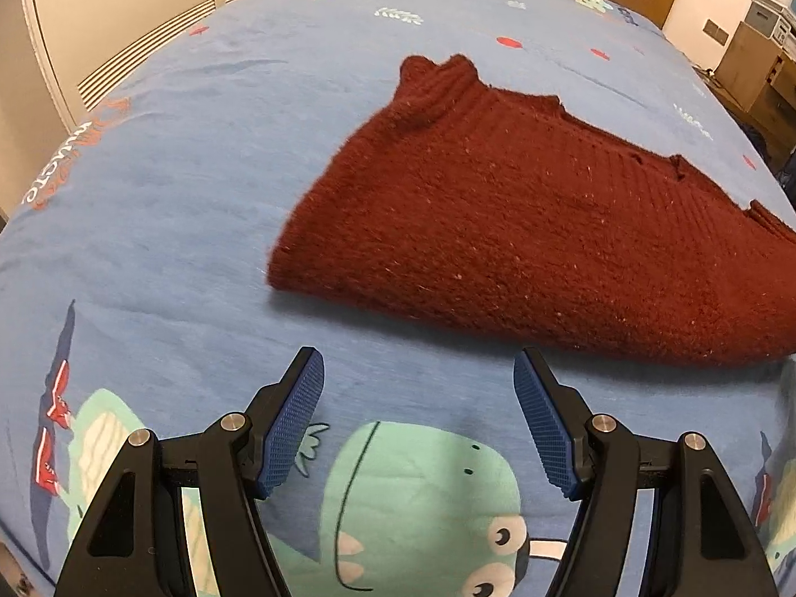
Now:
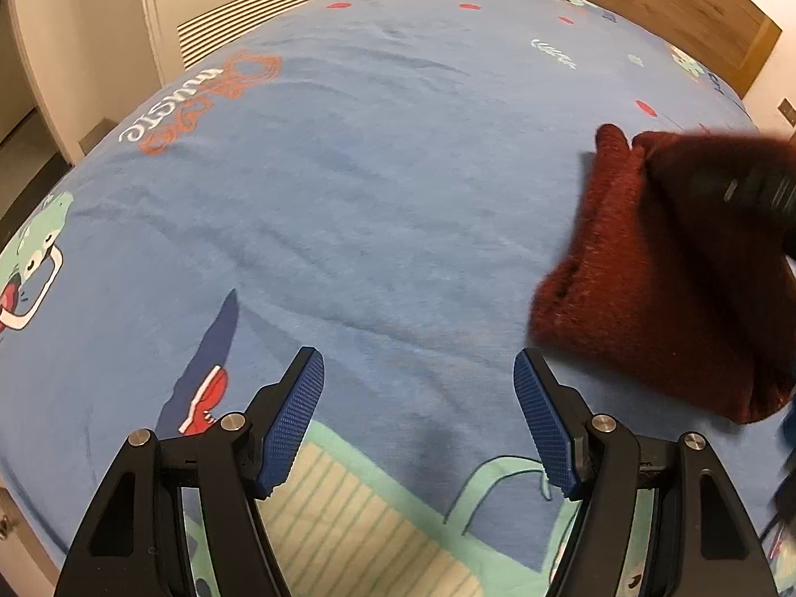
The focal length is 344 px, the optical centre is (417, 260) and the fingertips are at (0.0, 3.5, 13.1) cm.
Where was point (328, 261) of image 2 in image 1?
[124, 261]
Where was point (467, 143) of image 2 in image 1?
[260, 126]
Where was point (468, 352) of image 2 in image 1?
[208, 317]
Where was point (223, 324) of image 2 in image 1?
[67, 328]
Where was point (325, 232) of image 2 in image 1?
[124, 238]
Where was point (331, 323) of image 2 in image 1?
[121, 311]
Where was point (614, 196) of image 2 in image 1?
[389, 131]
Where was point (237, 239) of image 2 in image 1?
[77, 259]
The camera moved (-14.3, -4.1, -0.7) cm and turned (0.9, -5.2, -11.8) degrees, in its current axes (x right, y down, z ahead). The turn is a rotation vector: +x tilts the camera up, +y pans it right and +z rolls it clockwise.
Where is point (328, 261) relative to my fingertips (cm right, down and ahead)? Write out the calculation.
Match in image 1: (124, 261)
Lens distortion: too large to triangulate
Depth ~ 21.8 cm
Right of the camera = (x - centre x) * depth / focal length = (328 - 417) * 21.8 / 344 = -5.6 cm
Down from the camera = (y - centre y) * depth / focal length = (261 - 260) * 21.8 / 344 = 0.1 cm
Offset = (right, down, depth) - fingertips = (-5.6, 0.1, 21.8) - (0.0, 3.5, 13.1) = (-5.6, -3.4, 8.7) cm
Between the fingers? no
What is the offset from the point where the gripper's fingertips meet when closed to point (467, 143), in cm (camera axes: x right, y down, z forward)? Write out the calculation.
Match in image 1: (260, 126)
Lens distortion: too large to triangulate
Depth ~ 30.9 cm
Right of the camera ~ 4.8 cm
Down from the camera ~ -11.0 cm
Offset = (right, down, depth) - fingertips = (4.8, -11.0, 30.9) - (0.0, 3.5, 13.1) = (4.8, -14.5, 17.8) cm
Between the fingers? no
